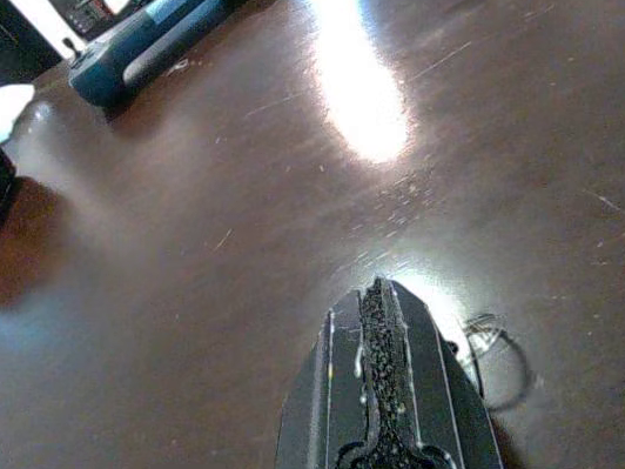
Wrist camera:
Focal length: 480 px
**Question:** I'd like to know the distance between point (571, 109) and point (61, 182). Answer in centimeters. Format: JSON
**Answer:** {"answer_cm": 30.4}

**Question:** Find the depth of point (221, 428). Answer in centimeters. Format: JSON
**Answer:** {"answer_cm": 13.2}

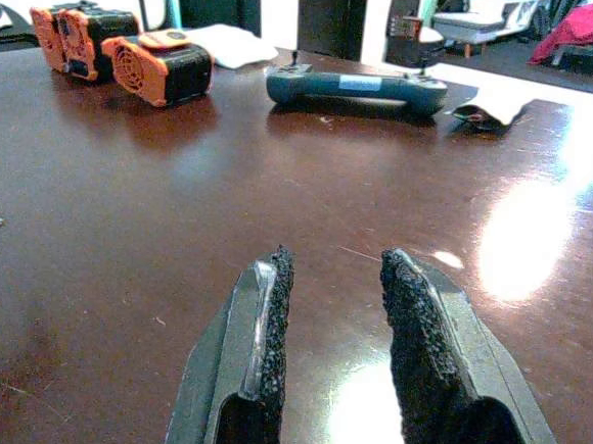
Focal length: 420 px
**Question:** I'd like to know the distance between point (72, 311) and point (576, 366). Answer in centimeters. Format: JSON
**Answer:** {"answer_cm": 24.1}

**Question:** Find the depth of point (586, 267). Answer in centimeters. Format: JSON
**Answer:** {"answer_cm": 24.9}

